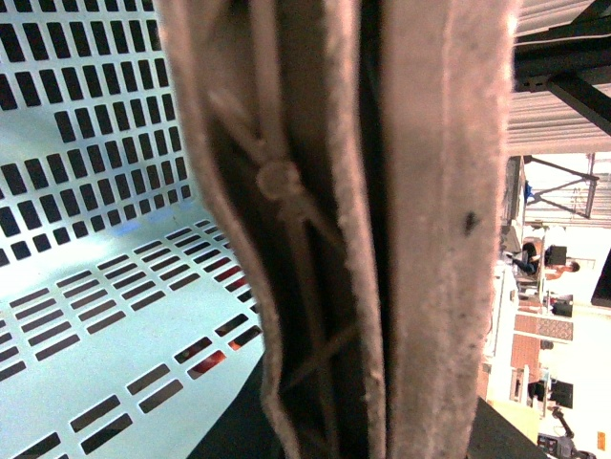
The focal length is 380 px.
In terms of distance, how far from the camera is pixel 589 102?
23.96 inches

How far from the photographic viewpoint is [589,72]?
623 mm

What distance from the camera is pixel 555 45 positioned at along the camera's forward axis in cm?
64.8

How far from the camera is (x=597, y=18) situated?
24.74 inches

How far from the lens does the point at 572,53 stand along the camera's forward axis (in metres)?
0.628

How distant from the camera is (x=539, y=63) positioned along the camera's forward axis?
650 millimetres

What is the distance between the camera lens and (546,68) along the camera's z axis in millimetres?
648

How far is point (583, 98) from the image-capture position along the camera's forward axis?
0.613 metres
